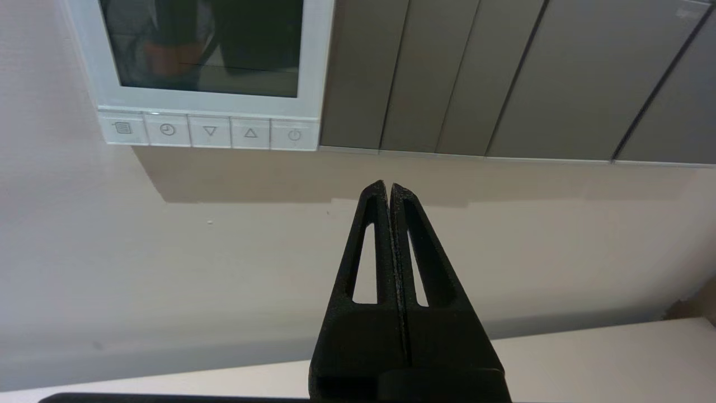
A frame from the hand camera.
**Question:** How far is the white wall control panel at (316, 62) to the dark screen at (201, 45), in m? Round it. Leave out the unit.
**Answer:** 0.04

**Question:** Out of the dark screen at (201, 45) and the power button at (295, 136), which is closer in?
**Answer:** dark screen

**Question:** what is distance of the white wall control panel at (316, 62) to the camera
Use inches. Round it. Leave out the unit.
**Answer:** 5

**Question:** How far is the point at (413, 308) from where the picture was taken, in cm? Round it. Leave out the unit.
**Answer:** 8

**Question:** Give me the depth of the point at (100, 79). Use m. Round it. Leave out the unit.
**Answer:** 0.13

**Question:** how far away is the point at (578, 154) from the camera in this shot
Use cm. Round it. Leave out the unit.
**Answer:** 20

